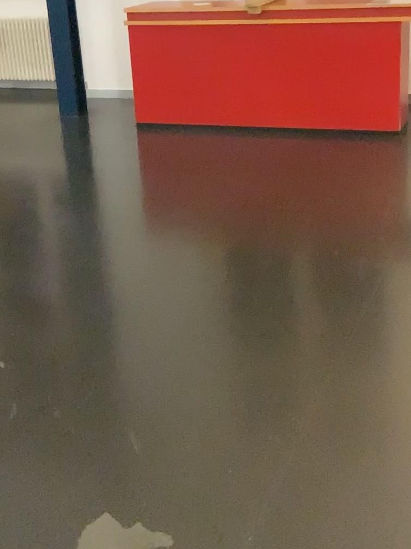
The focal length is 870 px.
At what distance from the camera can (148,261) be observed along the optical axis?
392cm

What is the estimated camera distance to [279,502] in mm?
2304

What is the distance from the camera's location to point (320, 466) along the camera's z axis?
2.44m

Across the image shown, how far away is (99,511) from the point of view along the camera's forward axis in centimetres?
232

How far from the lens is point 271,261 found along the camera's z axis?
3867 mm

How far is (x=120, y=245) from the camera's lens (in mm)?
4129

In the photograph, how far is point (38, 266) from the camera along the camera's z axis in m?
3.94

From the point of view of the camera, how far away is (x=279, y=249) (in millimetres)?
3995

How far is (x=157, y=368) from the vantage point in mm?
3009
